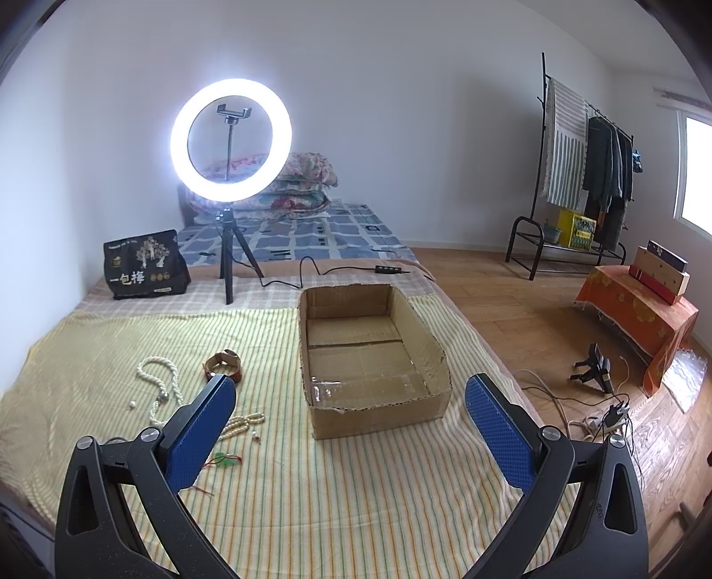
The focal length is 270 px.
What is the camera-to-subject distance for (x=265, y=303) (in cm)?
54.3

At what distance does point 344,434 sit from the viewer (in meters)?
0.28

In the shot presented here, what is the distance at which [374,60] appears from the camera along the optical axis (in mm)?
1263

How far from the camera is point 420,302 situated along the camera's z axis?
55.8 cm

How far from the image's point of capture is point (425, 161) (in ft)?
5.38

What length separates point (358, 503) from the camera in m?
0.22

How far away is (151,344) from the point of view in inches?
15.56

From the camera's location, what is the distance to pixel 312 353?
0.41 meters

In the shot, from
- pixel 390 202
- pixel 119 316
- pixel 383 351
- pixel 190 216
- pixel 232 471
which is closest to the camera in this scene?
pixel 232 471

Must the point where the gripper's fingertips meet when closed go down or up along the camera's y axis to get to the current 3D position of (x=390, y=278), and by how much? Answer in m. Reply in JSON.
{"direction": "up", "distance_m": 0.081}

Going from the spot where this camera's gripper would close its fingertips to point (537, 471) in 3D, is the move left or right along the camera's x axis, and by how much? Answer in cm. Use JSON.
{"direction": "right", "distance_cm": 5.0}

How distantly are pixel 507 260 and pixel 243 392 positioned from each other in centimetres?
203.9

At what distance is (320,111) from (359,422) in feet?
5.66

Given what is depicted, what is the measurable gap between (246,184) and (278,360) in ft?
1.15

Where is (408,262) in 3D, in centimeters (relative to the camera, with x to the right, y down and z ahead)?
(17.0, -10.0, 78.6)

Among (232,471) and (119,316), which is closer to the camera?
(232,471)

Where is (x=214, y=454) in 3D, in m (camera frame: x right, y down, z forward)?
(-0.155, 0.180, 0.246)

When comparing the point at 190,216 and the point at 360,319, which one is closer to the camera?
the point at 360,319

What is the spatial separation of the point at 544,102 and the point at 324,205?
1.69m

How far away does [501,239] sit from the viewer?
1.97 m

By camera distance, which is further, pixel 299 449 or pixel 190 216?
pixel 190 216

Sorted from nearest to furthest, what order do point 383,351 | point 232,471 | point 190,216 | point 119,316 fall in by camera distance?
1. point 232,471
2. point 383,351
3. point 119,316
4. point 190,216

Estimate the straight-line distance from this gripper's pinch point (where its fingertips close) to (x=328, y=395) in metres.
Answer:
0.23

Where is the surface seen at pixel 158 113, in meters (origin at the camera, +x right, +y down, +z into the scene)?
(-0.799, -0.760, 0.733)

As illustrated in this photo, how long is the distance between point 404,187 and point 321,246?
3.554ft

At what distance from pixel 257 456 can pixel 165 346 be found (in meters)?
0.28

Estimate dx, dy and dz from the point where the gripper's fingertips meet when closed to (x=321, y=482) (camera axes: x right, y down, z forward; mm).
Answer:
(-30, 155, 106)
